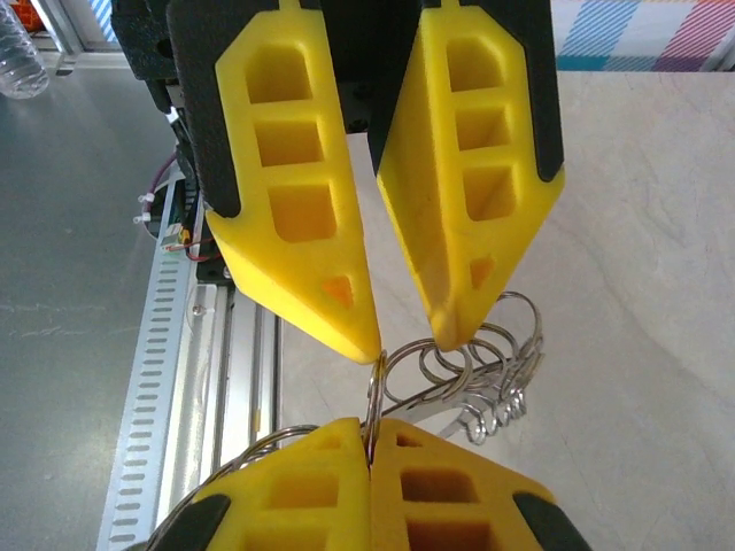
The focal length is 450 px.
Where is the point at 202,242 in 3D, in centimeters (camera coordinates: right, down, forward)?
(-16.8, -3.6, 47.5)

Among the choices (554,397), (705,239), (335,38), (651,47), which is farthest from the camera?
(651,47)

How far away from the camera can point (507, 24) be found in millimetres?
86

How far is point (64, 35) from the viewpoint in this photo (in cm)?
61.9

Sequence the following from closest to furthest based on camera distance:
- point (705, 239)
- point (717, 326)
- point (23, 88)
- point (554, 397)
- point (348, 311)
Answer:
1. point (348, 311)
2. point (554, 397)
3. point (717, 326)
4. point (705, 239)
5. point (23, 88)

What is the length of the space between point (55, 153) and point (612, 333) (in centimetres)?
66.7

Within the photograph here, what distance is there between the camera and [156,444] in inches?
15.09

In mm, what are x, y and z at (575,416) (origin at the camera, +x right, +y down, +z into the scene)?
(198, 129, 416)

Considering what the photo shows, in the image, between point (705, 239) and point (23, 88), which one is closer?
point (705, 239)

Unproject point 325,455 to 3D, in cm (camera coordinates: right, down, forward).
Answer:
(-0.6, 3.0, 7.6)

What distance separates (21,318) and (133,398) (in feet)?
0.48

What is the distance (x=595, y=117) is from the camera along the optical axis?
633mm

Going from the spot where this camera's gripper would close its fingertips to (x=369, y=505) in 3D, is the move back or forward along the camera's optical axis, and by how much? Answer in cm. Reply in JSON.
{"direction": "back", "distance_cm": 3.1}

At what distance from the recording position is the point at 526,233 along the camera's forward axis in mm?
86

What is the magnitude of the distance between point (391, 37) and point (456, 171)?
0.04 meters

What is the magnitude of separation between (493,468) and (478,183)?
5.2 cm

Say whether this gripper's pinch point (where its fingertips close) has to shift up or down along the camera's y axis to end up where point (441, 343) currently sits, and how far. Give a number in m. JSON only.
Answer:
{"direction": "up", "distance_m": 0.021}

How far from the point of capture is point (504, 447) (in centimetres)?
39.8

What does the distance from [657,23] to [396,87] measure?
2.686 ft

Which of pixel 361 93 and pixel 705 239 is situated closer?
pixel 361 93

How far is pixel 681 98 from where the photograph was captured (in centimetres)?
66.8

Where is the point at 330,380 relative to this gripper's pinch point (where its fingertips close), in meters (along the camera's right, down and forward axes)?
(-0.031, 0.061, 0.327)

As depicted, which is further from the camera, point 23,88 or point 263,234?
point 23,88

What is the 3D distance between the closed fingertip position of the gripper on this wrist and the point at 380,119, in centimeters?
8.5

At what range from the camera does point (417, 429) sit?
0.277ft

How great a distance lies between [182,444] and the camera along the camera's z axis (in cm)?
38.3

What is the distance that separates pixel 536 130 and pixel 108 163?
1.882 feet
